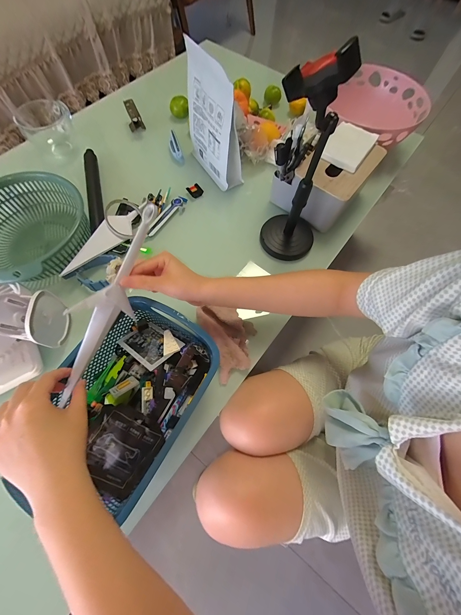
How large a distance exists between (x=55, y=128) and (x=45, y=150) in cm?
5.9

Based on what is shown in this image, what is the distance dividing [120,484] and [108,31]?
168.6 cm

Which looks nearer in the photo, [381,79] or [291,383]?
[291,383]

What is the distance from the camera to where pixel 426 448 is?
8.83 inches

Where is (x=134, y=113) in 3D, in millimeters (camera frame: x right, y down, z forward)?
(-251, -506, 629)

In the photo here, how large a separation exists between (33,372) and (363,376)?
20.44 inches

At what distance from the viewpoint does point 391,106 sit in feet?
2.07

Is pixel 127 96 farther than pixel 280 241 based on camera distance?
Yes

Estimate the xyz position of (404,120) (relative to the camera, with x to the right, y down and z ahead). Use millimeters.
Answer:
(458, -493, 634)

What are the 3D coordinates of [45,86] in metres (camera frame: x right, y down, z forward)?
(-0.787, -0.937, 1.022)

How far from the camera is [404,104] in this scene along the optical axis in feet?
2.00

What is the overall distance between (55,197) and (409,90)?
0.88 m

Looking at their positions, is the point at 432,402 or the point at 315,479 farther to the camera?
the point at 315,479

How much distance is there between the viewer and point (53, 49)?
3.163 ft

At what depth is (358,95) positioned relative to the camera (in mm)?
662

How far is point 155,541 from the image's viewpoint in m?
0.62

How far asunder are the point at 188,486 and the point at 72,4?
1787 mm

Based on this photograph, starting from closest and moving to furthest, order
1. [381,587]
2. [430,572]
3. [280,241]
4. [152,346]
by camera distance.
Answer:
1. [430,572]
2. [381,587]
3. [152,346]
4. [280,241]

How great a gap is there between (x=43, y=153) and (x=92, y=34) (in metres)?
0.91

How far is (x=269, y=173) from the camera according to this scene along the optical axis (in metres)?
0.61

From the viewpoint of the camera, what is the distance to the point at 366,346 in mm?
522

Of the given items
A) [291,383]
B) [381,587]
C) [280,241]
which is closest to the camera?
[381,587]

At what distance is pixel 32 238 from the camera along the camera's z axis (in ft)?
1.67
